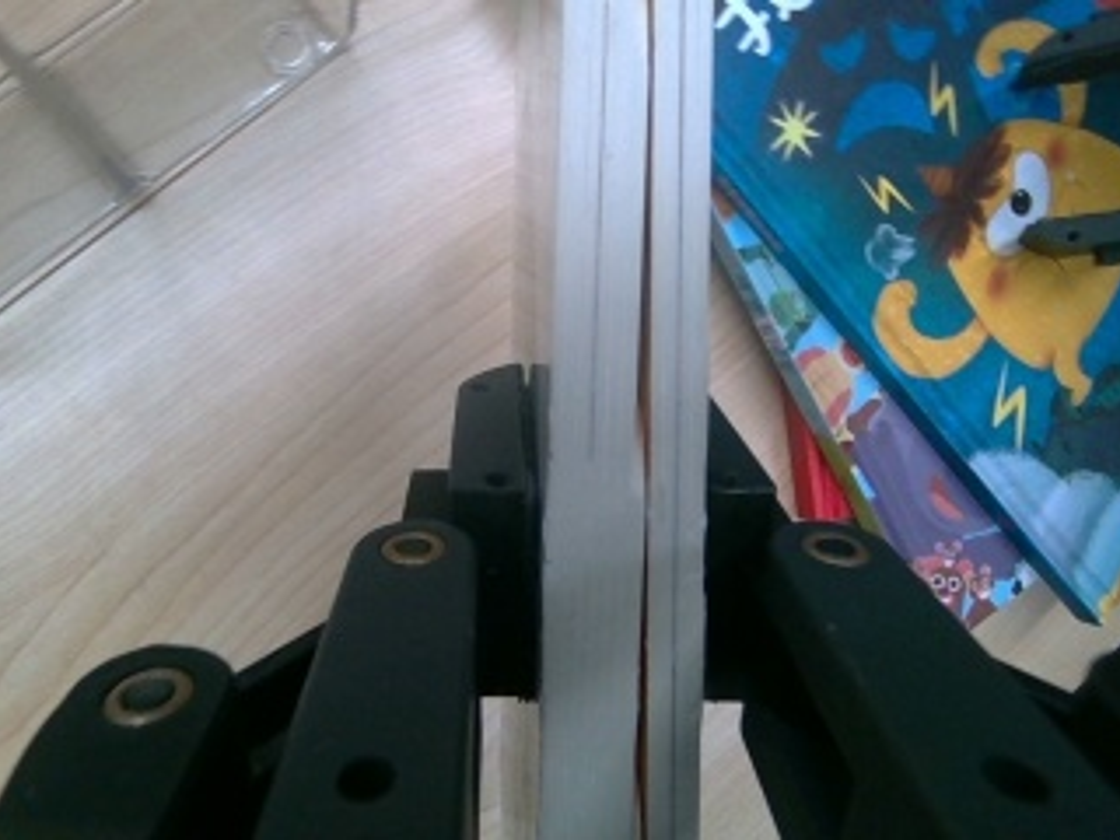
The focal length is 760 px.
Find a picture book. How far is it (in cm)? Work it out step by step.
Position in the image: (918, 509)
Endpoints: (740, 296), (996, 606)
Apparent size = √((996 − 740)² + (606 − 296)²) = 402 px
True size ≈ 13.6 cm
Distance from the camera = focal length × true size ÷ apparent size = 760 × 13.6 ÷ 402 = 25.7 cm
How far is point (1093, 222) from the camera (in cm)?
21.7
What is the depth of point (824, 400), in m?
0.238
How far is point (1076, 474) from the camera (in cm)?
24.7
